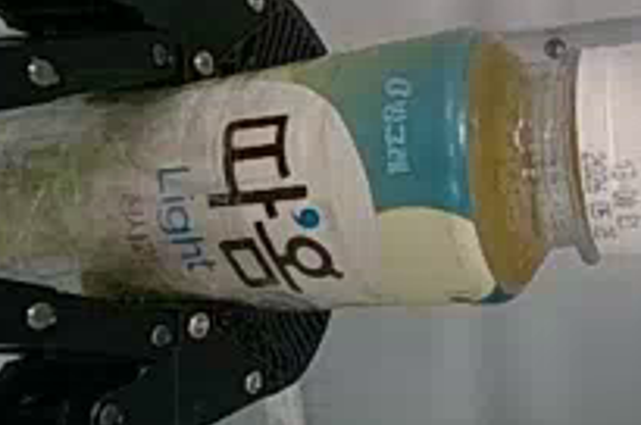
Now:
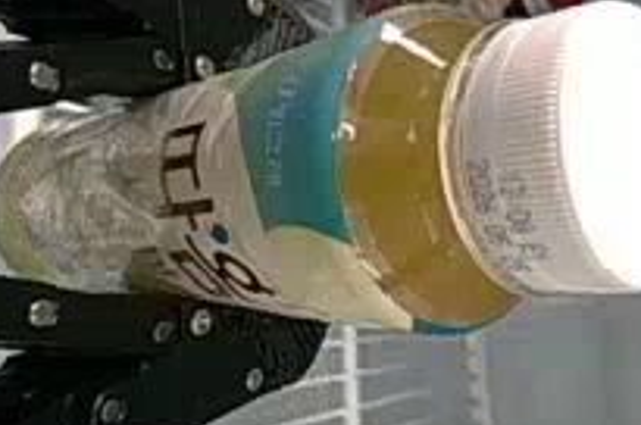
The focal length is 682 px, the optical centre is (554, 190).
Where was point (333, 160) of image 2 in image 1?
moved
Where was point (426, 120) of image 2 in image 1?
moved
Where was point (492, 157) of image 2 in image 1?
moved
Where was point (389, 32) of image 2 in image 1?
moved
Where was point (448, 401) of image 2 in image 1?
hidden
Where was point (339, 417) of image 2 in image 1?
out of view
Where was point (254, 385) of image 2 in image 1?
on the gripper
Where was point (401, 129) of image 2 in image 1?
moved
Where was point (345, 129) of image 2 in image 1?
moved
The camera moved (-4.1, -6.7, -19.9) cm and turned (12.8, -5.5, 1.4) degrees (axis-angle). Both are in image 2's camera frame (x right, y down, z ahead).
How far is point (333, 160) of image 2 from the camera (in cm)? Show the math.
In image 1: it moved, so can't triangulate
Depth by eye ≈ 9.6 cm
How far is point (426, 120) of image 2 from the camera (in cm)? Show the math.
In image 1: it moved, so can't triangulate
Depth by eye ≈ 9.3 cm
